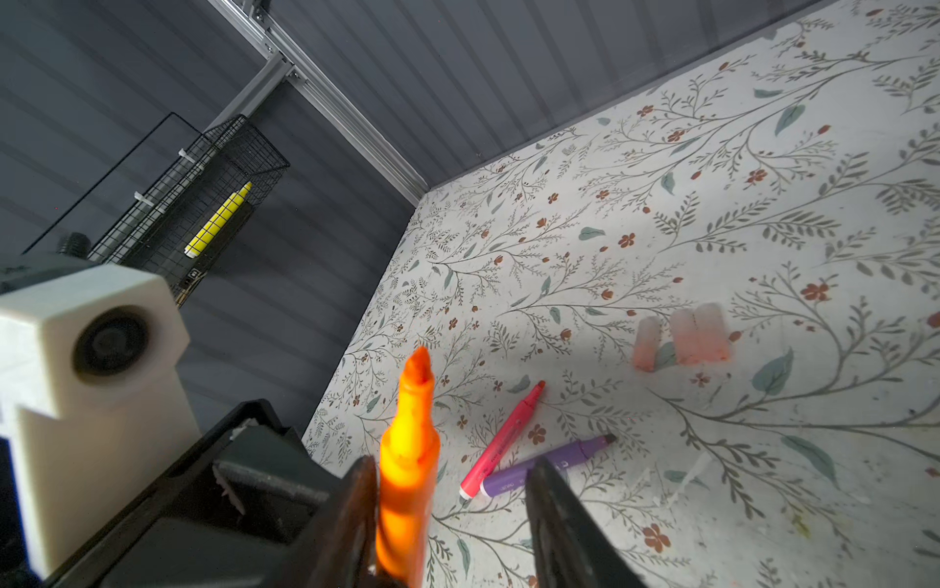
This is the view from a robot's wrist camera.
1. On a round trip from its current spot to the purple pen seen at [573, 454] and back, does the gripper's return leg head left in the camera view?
yes
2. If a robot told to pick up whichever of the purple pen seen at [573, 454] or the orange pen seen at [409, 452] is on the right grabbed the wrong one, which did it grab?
the orange pen
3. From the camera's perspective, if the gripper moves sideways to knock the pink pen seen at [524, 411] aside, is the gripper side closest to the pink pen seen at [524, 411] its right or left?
right
